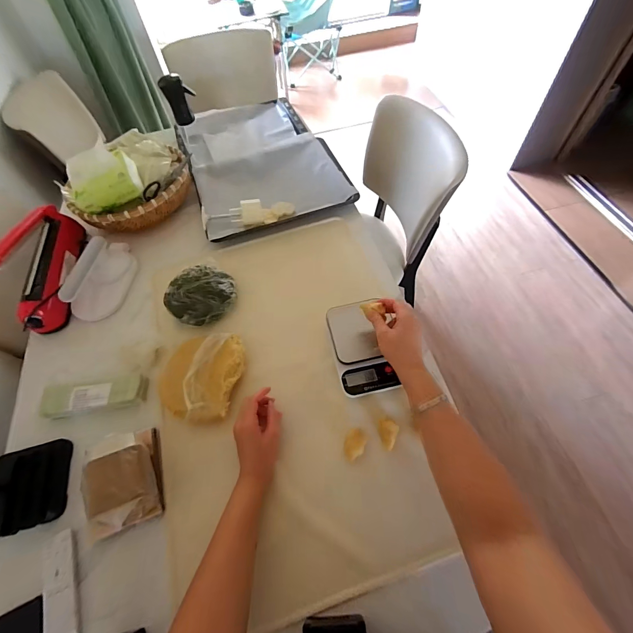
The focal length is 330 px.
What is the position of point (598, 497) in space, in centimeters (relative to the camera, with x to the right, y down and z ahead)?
(92.4, 59.2, 112.4)

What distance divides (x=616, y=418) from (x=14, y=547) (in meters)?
1.707

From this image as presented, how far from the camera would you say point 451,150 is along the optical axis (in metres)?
0.822

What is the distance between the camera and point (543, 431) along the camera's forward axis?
1.212 meters

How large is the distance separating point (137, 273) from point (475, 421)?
1.252 m

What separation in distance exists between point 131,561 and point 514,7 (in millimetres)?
2672

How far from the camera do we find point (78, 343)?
664 mm

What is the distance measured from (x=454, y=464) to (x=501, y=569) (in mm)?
104

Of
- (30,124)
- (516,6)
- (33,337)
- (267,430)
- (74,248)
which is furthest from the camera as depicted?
(516,6)

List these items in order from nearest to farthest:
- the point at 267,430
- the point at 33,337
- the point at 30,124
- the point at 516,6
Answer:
the point at 267,430 → the point at 33,337 → the point at 30,124 → the point at 516,6

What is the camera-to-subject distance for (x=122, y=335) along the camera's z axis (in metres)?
0.660

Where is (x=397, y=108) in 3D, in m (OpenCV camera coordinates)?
(0.233, -0.602, 0.924)

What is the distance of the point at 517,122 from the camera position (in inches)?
70.40

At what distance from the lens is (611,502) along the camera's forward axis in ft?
3.679

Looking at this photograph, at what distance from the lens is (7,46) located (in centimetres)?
112.8

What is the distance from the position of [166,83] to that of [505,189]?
179.0 centimetres

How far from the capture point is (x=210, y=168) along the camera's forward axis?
0.867 m

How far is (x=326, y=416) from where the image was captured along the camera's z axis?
0.587 metres

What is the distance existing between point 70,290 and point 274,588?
0.641 m

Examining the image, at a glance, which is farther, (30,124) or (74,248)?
(30,124)

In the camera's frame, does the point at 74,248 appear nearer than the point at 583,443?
Yes

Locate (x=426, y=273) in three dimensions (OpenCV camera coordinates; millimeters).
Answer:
(548, -217, 1638)

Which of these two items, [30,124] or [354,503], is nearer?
[354,503]
